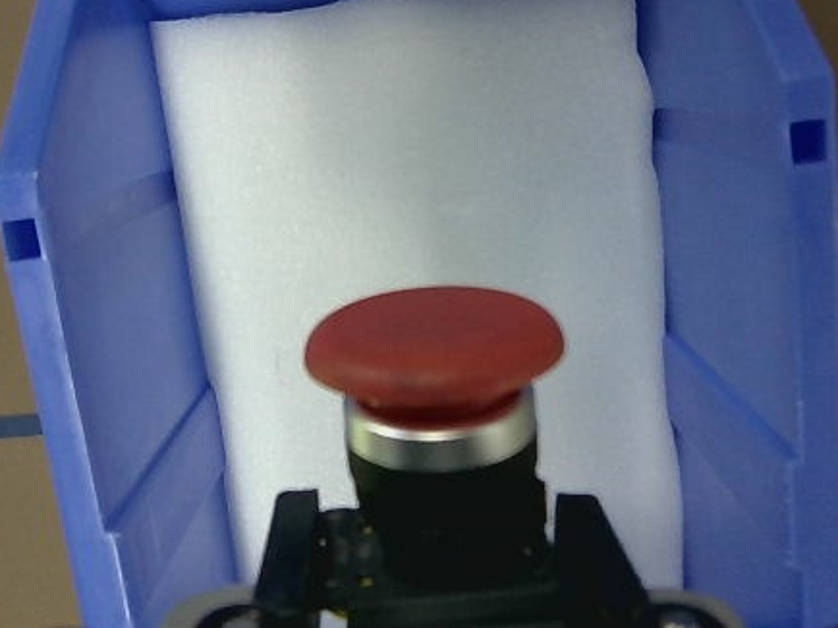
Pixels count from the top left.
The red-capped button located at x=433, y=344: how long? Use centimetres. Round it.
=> 4 cm
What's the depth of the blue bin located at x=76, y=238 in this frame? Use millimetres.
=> 240 mm
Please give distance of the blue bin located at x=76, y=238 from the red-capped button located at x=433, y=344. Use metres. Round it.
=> 0.13 m
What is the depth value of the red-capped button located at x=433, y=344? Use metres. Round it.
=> 0.14 m
